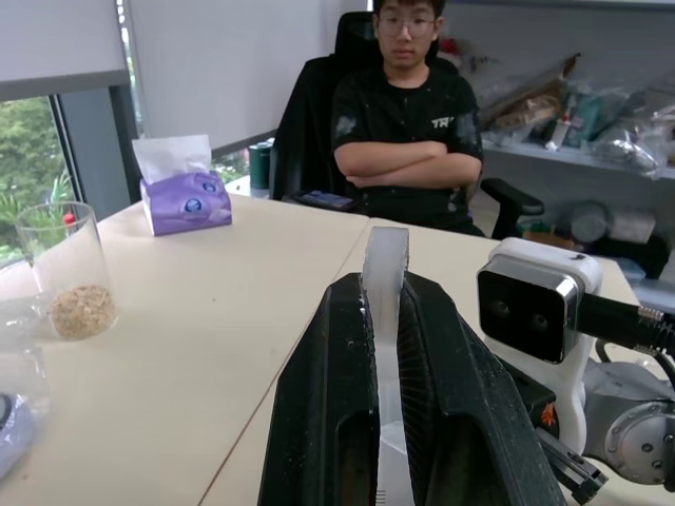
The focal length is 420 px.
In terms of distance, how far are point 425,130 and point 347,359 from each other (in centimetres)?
111.3

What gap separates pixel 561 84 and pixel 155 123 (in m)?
1.30

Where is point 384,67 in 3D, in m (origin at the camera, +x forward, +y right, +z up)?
(1.113, 0.126, 0.503)

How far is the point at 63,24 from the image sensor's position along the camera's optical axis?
2.239ft

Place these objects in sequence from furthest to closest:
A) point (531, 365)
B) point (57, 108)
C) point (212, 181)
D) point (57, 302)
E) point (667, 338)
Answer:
point (57, 108) > point (212, 181) > point (57, 302) > point (531, 365) > point (667, 338)

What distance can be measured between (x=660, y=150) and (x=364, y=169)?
0.97m

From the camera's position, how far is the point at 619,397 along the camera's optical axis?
0.746 ft

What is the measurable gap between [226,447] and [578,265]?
27.5cm

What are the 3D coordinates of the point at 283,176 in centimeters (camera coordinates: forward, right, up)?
(129.3, -16.9, 24.2)

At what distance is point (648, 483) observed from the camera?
0.23 meters

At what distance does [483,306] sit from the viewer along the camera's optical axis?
7.56 inches

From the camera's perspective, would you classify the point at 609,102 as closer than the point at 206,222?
No

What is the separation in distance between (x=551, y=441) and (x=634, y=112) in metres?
1.55

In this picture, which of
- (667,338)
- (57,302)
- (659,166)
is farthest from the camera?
(659,166)

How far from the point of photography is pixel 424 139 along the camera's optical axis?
43.47 inches

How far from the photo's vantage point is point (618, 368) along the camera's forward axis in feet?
0.81

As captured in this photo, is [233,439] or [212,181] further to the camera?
[212,181]

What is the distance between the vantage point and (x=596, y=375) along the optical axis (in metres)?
0.24

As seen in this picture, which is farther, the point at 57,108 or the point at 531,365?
the point at 57,108

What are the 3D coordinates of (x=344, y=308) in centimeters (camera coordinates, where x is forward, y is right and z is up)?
(7.9, 0.1, -1.0)

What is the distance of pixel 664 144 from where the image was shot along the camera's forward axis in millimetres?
1287

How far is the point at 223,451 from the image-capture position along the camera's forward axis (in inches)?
12.28

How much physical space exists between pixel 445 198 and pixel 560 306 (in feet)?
3.25
